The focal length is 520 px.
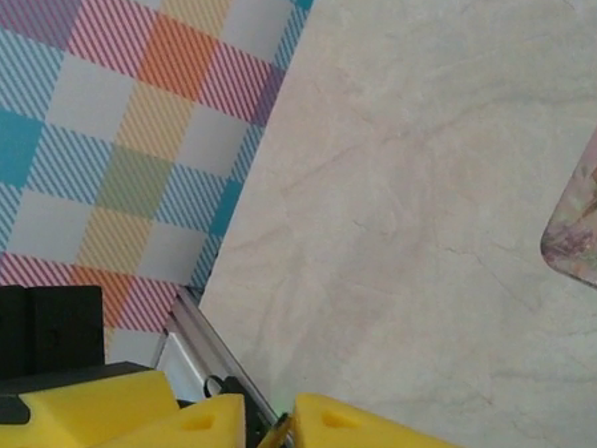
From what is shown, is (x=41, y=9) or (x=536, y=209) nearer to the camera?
(x=536, y=209)

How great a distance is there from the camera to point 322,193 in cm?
55.2

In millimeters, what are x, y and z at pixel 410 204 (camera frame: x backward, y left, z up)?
(-452, -94, 17)

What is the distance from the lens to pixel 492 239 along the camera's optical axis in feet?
1.25

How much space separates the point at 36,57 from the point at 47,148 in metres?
0.11

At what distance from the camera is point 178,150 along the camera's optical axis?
2.326 feet

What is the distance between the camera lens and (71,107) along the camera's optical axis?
619 mm

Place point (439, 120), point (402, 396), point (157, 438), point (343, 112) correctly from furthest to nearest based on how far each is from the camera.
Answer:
point (343, 112) → point (439, 120) → point (402, 396) → point (157, 438)

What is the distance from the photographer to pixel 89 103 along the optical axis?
629 millimetres

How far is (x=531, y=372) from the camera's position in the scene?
0.34 metres

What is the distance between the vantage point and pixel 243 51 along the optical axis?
709 mm

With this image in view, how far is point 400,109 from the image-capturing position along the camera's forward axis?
48.8cm

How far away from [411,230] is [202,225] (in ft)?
1.30

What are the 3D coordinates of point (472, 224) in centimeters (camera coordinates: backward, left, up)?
(-39.8, -12.9, 0.0)

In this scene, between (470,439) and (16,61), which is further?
(16,61)

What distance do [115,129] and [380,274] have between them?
15.69 inches

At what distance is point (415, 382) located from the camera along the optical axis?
406 mm

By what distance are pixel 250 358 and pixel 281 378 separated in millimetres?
63

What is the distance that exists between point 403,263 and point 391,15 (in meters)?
0.26

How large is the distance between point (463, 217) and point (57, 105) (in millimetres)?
484

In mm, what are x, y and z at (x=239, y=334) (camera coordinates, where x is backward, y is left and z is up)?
(-618, 70, -131)

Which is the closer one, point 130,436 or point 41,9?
point 130,436

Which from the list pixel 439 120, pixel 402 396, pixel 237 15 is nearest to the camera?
pixel 402 396
